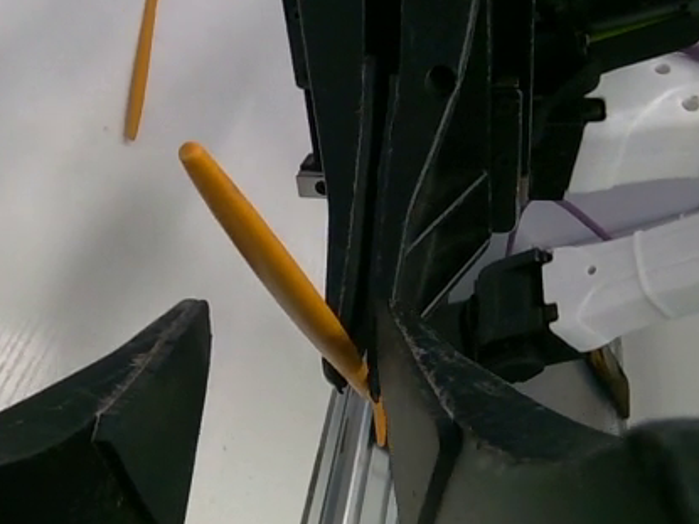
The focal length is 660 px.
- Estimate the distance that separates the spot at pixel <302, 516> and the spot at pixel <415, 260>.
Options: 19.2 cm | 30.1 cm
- 30.1 cm
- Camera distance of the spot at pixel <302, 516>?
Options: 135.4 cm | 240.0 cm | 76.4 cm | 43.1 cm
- 43.1 cm
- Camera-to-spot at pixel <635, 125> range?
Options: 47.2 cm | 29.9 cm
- 29.9 cm
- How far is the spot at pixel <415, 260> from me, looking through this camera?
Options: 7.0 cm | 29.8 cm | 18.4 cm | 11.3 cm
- 18.4 cm
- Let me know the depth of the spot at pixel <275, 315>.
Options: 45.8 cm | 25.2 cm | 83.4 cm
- 45.8 cm
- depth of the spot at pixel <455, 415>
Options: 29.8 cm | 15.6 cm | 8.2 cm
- 8.2 cm
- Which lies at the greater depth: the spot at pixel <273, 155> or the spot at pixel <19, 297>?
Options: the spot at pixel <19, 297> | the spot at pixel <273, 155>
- the spot at pixel <273, 155>
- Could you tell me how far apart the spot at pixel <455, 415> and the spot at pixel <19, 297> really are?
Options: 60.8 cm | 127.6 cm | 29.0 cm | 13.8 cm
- 29.0 cm
